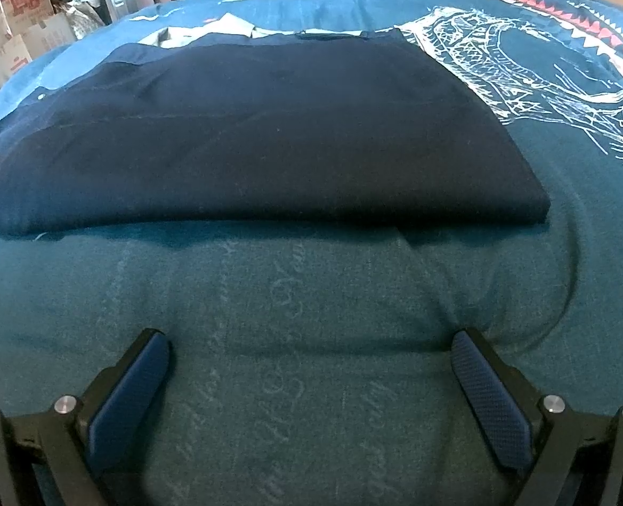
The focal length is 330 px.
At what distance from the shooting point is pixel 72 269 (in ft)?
0.353

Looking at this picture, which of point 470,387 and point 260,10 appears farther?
point 260,10

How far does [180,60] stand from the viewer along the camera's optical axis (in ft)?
0.722

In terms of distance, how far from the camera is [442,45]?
0.788 ft

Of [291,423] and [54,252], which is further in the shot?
[54,252]

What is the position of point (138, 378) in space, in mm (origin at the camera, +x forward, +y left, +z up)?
(74, 46, -34)

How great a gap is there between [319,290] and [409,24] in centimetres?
33.6

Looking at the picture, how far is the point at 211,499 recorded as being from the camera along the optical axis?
0.061 meters

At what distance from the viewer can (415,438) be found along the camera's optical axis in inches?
2.74

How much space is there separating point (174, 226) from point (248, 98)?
0.098 m

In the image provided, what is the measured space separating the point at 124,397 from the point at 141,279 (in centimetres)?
4.5

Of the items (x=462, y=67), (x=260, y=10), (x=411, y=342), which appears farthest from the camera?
(x=260, y=10)

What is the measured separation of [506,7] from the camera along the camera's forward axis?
343 mm

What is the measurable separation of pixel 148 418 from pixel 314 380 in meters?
0.048

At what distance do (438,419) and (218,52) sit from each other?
27.9 cm

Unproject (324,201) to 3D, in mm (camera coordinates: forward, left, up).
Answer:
(108, -4, 17)

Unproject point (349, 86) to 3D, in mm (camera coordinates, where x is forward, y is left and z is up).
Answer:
(175, -23, 98)

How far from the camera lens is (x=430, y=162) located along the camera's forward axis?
4.58 inches

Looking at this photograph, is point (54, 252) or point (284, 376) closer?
point (284, 376)

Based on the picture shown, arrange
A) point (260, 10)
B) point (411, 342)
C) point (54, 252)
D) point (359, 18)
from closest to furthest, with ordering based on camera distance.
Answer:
point (411, 342)
point (54, 252)
point (359, 18)
point (260, 10)

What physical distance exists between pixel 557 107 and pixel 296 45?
0.201m

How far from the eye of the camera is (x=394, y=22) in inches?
11.69

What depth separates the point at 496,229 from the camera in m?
0.107
